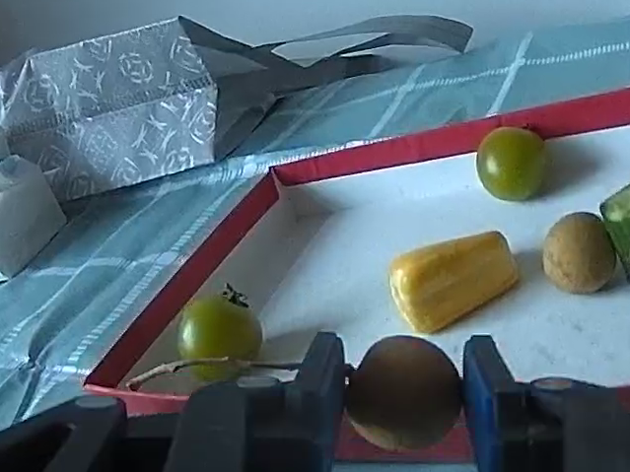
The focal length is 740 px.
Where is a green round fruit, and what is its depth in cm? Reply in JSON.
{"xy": [513, 156], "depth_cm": 33.1}
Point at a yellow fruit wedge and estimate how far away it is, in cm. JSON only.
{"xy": [441, 281], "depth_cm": 26.9}
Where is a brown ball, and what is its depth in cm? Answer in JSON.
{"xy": [403, 396], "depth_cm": 12.2}
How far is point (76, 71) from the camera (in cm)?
56.3
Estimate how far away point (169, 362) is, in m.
0.31
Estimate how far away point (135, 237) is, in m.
0.48
